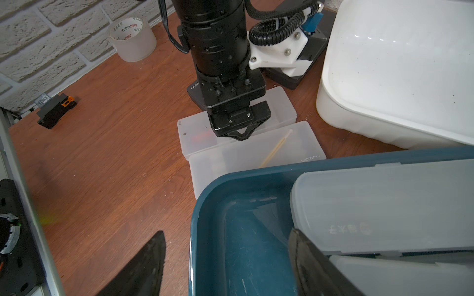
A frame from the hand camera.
Suppose the picture is rotated 180 degrees. Which side of the gripper would the tape roll then be on, right or left?
right
If I tell the robot to shift its gripper leftward in the camera frame, will that help it reach the tape roll?
yes
Which way, right or left, should the white tub seen at x=395, y=94 be pushed, as seen from the camera, to bring it to the middle of the picture?
left
